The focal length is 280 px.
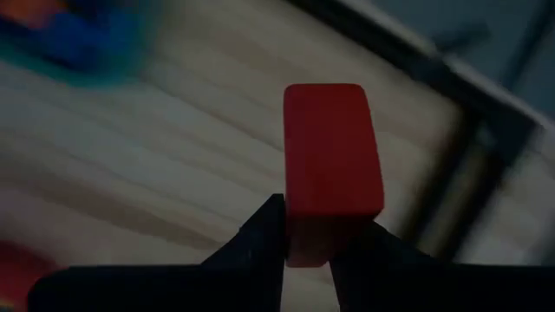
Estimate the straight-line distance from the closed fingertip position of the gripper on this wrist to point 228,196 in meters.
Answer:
0.192

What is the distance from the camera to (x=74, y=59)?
22.2 centimetres

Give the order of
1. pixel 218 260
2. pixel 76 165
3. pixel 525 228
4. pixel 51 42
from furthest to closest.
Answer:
pixel 525 228 > pixel 76 165 > pixel 51 42 > pixel 218 260

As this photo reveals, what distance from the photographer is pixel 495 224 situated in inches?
12.83

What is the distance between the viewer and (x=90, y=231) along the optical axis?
0.277 metres

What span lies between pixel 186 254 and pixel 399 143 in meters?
0.255

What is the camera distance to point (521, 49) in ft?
0.994

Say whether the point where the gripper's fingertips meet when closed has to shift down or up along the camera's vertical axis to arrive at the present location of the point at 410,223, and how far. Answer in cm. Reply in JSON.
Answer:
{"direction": "down", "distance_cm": 5.6}

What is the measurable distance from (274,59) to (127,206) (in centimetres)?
20.5

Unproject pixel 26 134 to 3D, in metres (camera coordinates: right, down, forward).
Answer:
(-0.232, -0.021, 0.255)

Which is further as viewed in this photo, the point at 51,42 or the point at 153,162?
the point at 153,162

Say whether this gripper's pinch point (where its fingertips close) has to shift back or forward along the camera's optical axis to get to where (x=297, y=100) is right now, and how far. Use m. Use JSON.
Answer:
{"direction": "back", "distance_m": 0.043}

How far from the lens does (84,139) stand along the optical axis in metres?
0.263

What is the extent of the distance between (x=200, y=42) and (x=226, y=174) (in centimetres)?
12.8

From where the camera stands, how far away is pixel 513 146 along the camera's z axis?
302mm

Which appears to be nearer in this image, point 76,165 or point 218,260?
point 218,260

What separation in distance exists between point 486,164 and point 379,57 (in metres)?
0.169

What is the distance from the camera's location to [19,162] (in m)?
0.258

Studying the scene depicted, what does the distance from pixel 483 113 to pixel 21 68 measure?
0.446 m

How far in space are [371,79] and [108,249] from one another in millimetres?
318

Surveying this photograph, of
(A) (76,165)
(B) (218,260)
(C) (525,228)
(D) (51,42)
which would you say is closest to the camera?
(B) (218,260)

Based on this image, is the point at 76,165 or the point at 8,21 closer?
the point at 8,21

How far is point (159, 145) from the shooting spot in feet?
0.894

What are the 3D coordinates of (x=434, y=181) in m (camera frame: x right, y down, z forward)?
(0.174, 0.027, 0.316)

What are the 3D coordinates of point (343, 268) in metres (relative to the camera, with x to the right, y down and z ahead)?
(0.018, 0.032, 0.082)

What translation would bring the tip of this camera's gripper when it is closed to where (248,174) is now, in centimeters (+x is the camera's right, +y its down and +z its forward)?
(-4.3, -0.1, 17.9)

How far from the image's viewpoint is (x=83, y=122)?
0.854 feet
